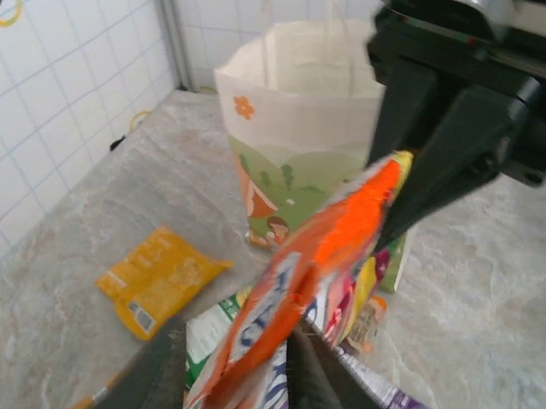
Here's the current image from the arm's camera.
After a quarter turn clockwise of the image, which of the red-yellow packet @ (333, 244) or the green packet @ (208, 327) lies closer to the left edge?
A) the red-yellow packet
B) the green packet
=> B
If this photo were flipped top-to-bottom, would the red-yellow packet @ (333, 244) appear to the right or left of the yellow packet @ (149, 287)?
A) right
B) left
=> A
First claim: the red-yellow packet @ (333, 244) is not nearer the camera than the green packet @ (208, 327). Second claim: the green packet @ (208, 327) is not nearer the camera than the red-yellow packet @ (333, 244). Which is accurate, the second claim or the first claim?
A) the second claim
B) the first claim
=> A
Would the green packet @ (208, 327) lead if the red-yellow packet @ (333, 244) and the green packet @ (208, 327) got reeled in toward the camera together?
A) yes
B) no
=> B
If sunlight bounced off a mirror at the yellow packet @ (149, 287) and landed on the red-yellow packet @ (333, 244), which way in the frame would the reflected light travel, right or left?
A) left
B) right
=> B
